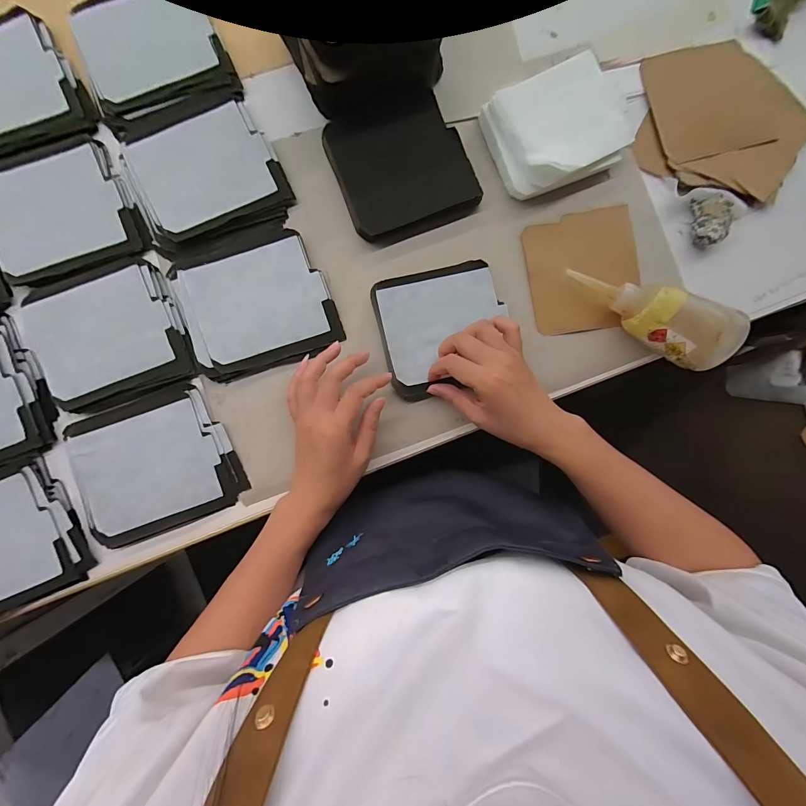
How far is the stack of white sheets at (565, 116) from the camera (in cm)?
38.1
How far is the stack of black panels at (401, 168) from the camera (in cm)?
38.4
